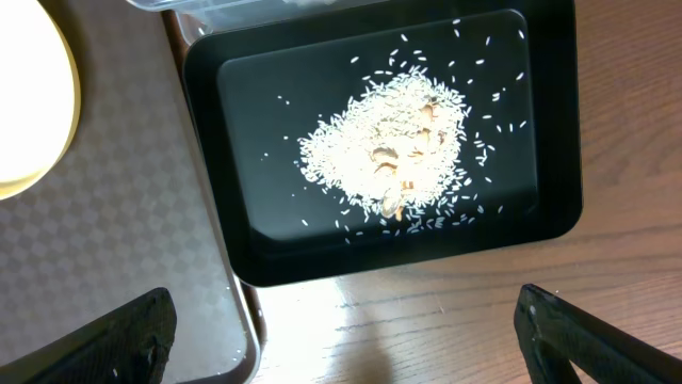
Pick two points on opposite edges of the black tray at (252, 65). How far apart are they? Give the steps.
Actual span ~ 28.0 cm
Edges: (207, 166), (576, 100)
Span in the image = sqrt((576 - 207)**2 + (166 - 100)**2) = 375 px
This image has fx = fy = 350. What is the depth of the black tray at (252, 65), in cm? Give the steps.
Distance from the camera = focal length * actual span / span in the image = 350 * 28.0 / 375 = 26.1 cm
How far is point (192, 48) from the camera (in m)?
0.235
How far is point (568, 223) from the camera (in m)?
0.268
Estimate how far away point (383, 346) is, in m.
0.328
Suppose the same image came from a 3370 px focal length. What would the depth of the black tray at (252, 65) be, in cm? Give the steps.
Distance from the camera = focal length * actual span / span in the image = 3370 * 28.0 / 375 = 251.6 cm
